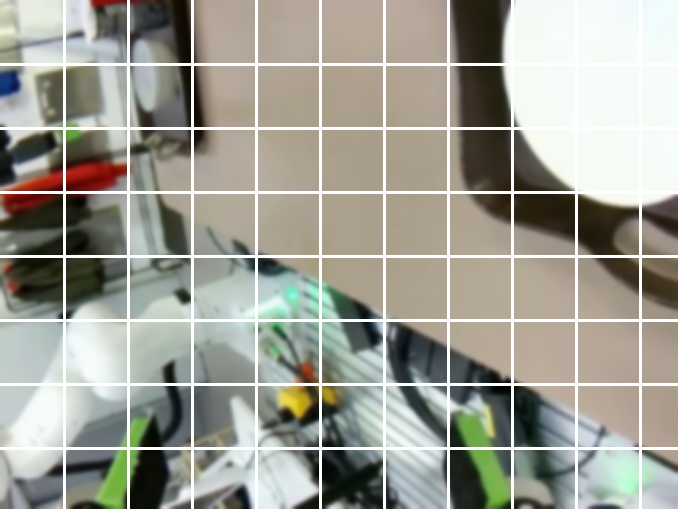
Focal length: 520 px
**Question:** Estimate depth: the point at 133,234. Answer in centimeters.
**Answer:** approx. 466.5 cm

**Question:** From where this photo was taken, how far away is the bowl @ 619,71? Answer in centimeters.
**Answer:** approx. 18.8 cm

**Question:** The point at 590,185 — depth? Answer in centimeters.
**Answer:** approx. 21.5 cm

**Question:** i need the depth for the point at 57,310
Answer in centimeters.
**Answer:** approx. 429.6 cm

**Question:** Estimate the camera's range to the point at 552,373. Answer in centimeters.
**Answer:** approx. 32.7 cm

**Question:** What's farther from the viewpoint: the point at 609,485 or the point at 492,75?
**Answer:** the point at 609,485

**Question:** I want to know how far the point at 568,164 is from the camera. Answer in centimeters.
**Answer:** approx. 22.3 cm

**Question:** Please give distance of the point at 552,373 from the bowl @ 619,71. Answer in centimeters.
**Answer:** approx. 20.9 cm

